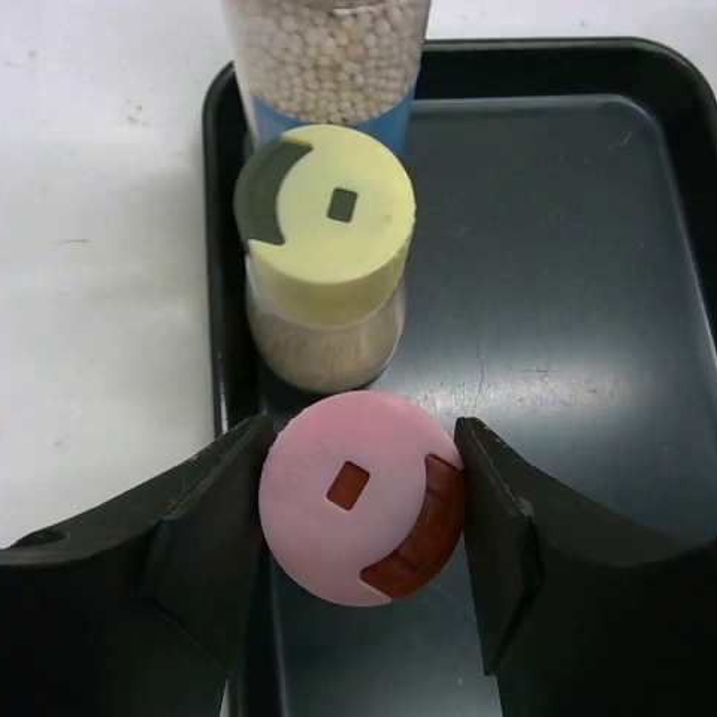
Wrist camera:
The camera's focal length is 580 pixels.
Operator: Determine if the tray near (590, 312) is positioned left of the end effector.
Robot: no
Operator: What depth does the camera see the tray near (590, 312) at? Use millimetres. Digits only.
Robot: 269
